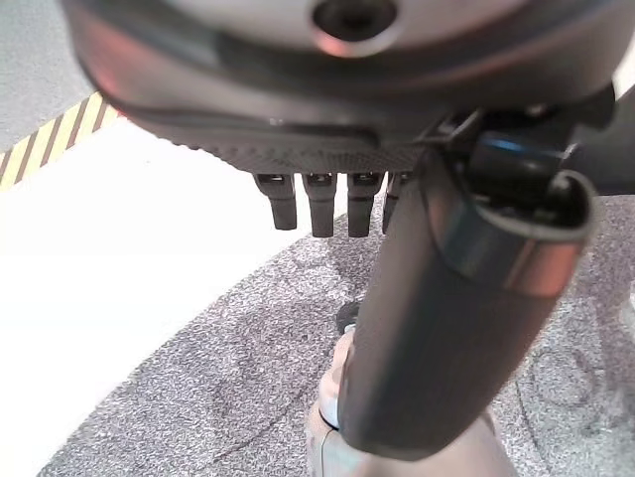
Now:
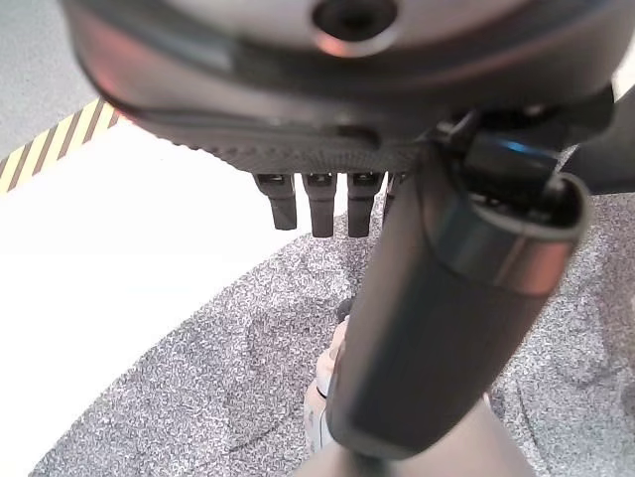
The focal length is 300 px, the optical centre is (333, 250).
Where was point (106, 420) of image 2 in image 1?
[102, 434]
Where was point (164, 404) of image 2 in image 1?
[161, 416]
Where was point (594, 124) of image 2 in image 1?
on the gripper
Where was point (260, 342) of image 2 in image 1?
[258, 351]
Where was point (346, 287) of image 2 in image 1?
[344, 293]
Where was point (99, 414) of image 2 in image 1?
[95, 428]
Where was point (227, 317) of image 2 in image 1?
[223, 326]
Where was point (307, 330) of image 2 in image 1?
[305, 337]
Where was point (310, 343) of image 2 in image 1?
[308, 350]
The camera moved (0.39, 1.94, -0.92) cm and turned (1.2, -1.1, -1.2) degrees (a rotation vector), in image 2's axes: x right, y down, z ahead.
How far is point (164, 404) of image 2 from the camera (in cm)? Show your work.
Match in image 1: (161, 416)
Lens distortion: small
With the camera's turn undone = (161, 416) rotated by (-1.2, 1.1, 1.2) degrees = (163, 419)
Disparity in y = 419 - 404 = 15 px
Pixels from centre = 419 - 250 = 169 px
Depth = (focal length · move down - pixels from centre · move ahead) / disparity = (300 · 1.94 - 169 · (-0.92)) / 15 = (582 - (-155.48)) / 15 = 737.48 / 15 = 49.2 cm
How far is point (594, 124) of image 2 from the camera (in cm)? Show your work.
Match in image 1: it moves with the camera, so can't triangulate
Depth by eye ≈ 5.0 cm
